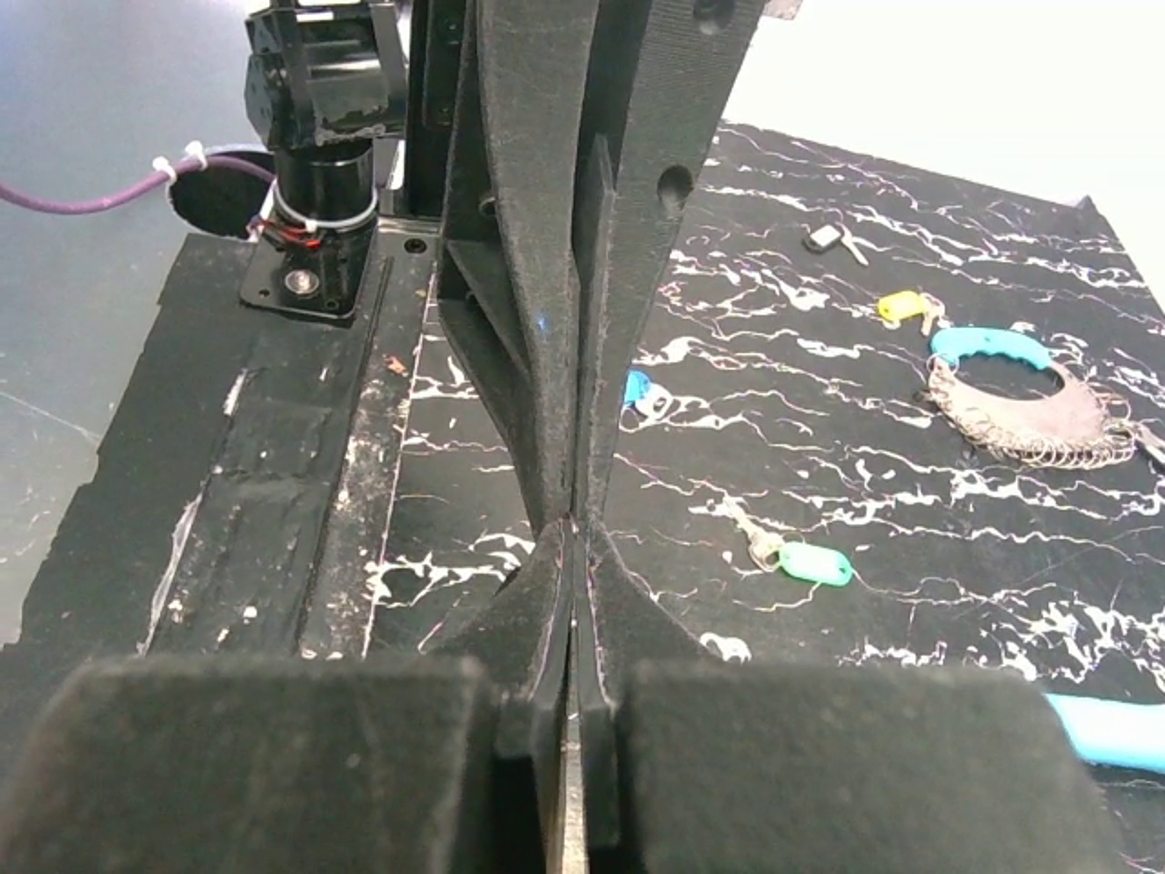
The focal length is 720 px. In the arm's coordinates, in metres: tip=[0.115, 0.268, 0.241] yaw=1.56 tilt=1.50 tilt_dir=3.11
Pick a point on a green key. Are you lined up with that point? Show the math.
Green key: pixel (801, 563)
Going straight down, the gripper lands at: (455, 771)
Gap right in the picture ≈ 0.193 m
Gap up in the picture ≈ 0.124 m
Picture right, in the arm's axes = (cos(yaw), sin(yaw)) = (cos(1.56), sin(1.56)) = (0.011, 1.000)
Picture up, in the arm's axes = (-sin(yaw), cos(yaw)) = (-1.000, 0.011)
Move = gap right × picture right + gap up × picture up = 0.193 × (0.011, 1.000) + 0.124 × (-1.000, 0.011) = (-0.122, 0.194) m
Target = tip + move = (0.115, 0.268) + (-0.122, 0.194) = (-0.007, 0.462) m
Length of the move = √((-0.122)² + 0.194²) = 0.229 m
Lined up (within 0.02 m)? 0.229 ≥ 0.02, so no
